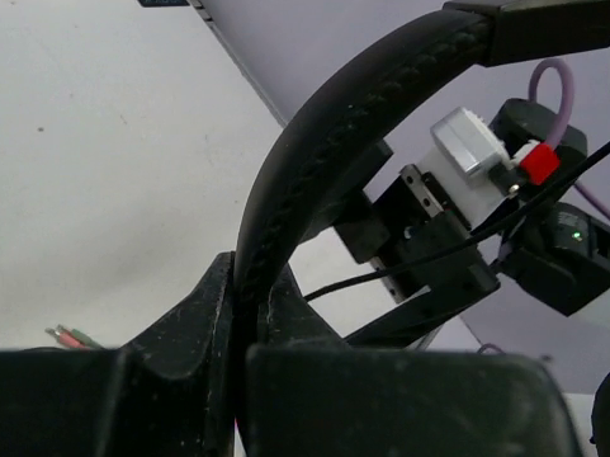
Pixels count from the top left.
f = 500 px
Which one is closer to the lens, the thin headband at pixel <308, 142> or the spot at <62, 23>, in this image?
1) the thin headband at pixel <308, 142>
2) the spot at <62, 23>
1
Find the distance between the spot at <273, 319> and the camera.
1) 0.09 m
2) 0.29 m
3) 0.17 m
1
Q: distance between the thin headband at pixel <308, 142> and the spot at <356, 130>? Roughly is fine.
0.01 m
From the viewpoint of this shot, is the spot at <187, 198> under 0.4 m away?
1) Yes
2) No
2
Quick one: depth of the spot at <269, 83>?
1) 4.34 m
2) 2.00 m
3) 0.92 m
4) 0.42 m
3
